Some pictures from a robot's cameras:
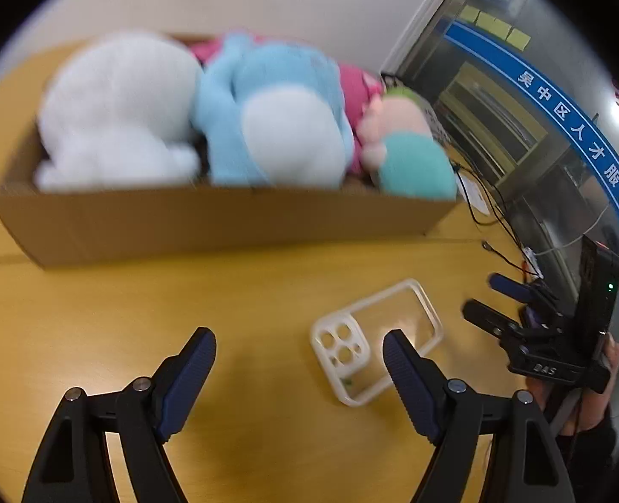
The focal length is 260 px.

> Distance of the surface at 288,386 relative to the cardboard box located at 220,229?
12.4 cm.
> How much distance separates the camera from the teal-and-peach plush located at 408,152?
24.7 cm.
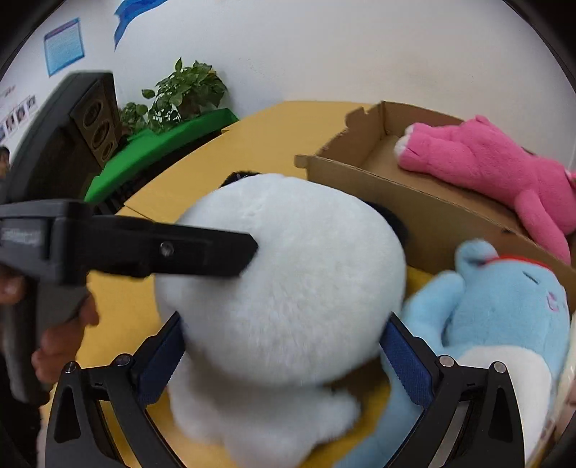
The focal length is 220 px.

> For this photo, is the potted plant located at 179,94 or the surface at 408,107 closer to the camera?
The surface at 408,107.
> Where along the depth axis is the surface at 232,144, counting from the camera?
44.1 cm.
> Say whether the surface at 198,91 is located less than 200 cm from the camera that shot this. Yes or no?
Yes.
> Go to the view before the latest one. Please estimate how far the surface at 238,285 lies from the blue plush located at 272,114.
13.2 cm.
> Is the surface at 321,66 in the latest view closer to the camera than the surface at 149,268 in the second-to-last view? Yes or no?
No.
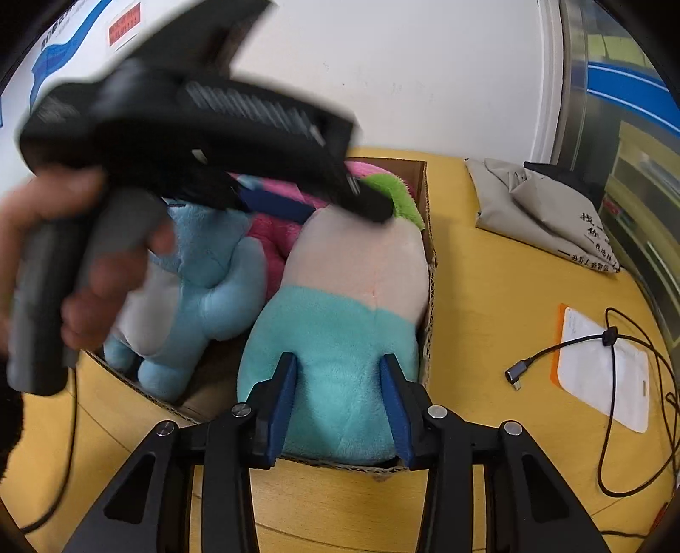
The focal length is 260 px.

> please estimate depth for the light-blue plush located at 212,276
17.7 cm.
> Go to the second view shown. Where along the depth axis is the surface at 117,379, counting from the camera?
4.9 cm.
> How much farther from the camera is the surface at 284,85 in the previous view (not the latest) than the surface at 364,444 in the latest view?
65.4 cm.
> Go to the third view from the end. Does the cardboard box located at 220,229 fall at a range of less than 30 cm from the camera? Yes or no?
Yes.
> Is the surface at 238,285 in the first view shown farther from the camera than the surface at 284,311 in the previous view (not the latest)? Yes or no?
Yes.
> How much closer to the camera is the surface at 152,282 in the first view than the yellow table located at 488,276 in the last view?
10.3 cm.
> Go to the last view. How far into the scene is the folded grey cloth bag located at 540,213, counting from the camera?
30.8 cm.
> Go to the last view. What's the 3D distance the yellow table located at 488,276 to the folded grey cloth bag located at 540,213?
17.9 cm.
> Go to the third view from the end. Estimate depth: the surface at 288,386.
17.3 cm.
